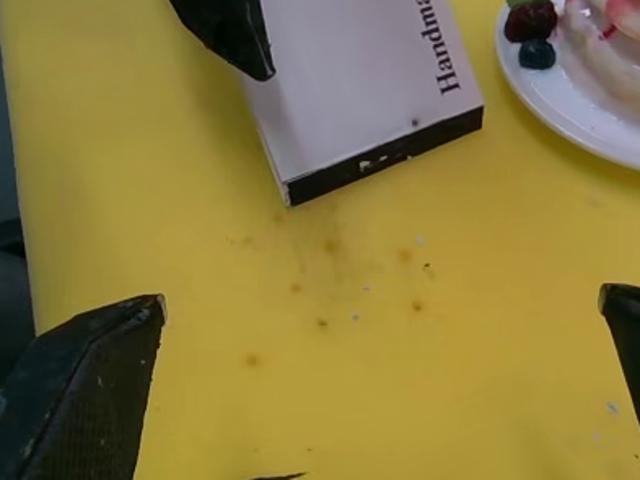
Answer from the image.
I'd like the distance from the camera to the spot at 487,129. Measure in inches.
approx. 9.4 inches
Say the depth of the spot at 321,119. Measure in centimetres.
approx. 20.9 centimetres
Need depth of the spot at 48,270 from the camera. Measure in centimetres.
approx. 20.4 centimetres
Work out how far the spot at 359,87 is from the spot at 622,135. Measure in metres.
approx. 0.097 metres
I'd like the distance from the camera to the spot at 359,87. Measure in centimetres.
approx. 21.2 centimetres
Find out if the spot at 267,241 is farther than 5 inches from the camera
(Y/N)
Y
